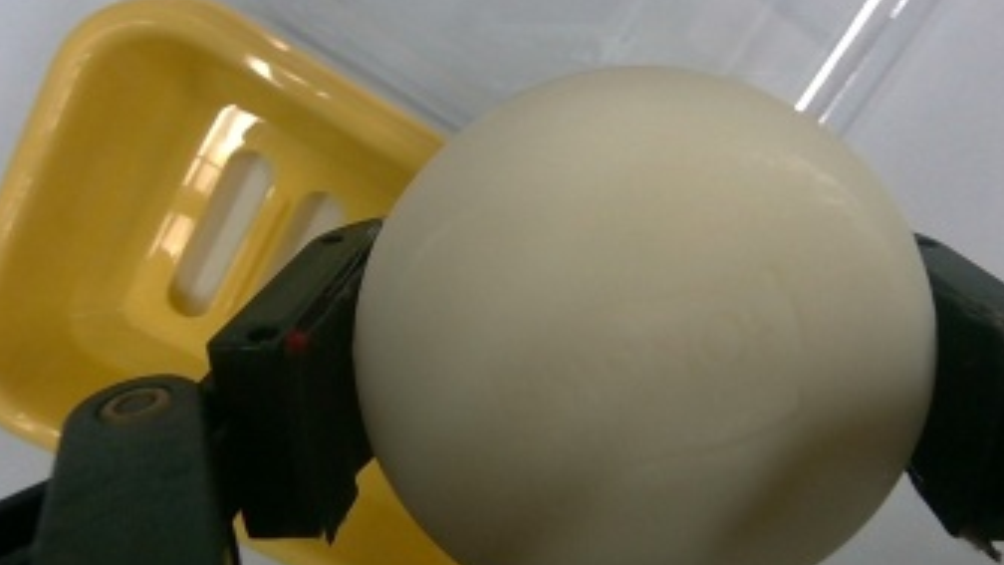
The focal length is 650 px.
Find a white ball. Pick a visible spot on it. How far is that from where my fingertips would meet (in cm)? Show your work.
Where the fingertips would meet: at (614, 285), depth ≈ 11.4 cm
White ball: at (643, 312), depth ≈ 6.7 cm
Ahead = object depth − fingertip depth = 6.7 − 11.4 = -4.7 cm
Right of the fingertips ≈ -0.1 cm
Down from the fingertips ≈ 0.0 cm
Distance = √(ahead² + right² + down²) = √((-4.7)² + (-0.1)² + 0.0²) = 4.7 cm
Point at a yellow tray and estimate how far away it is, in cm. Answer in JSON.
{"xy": [201, 139], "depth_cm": 13.7}
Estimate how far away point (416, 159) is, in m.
0.12
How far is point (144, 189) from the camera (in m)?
0.14
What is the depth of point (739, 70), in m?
0.15
